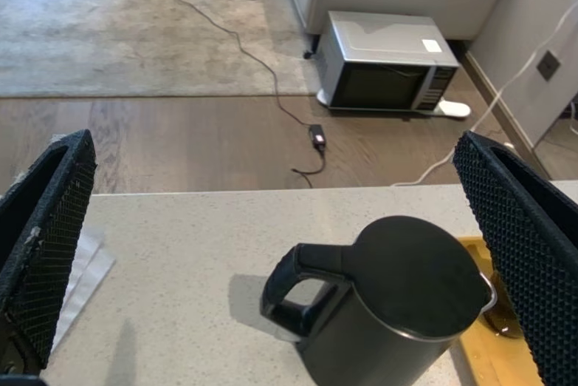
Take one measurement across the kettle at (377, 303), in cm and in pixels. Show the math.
Actual size ≈ 14.3 cm
Edges: (318, 244), (435, 361)
Size in pixels = √((435 - 318)² + (361 - 244)²) = 165 px
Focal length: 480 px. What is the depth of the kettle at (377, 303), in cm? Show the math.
Distance = focal length · actual size / size in pixels = 480 · 14.3 / 165 = 41.6 cm
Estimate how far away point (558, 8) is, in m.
1.701
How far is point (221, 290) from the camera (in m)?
0.589
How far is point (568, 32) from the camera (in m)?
1.662
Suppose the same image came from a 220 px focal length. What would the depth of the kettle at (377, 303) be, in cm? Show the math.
Distance = focal length · actual size / size in pixels = 220 · 14.3 / 165 = 19.1 cm
